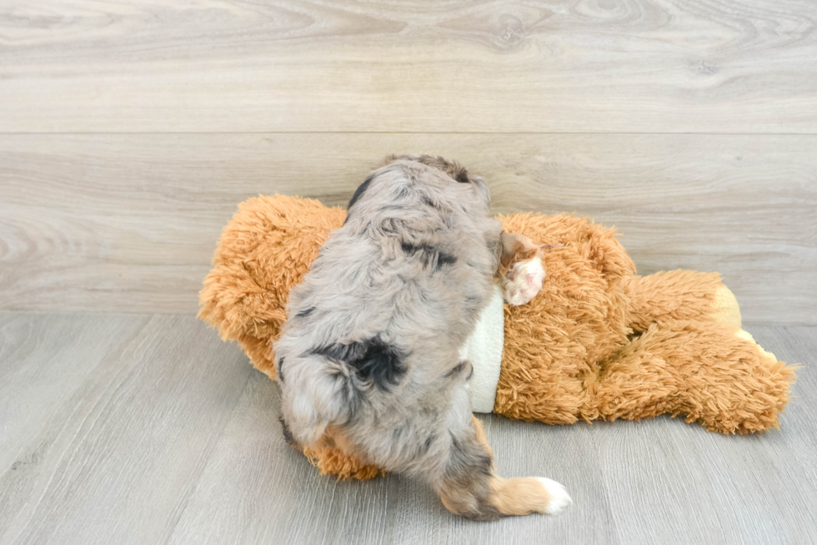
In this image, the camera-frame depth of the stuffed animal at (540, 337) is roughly 55 centimeters.
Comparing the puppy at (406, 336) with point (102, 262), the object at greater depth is point (102, 262).
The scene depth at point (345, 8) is 58 centimeters.
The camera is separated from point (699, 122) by 60 centimeters.
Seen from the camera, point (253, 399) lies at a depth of 61 centimeters.
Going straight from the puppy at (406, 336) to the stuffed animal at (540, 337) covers 15 centimeters.
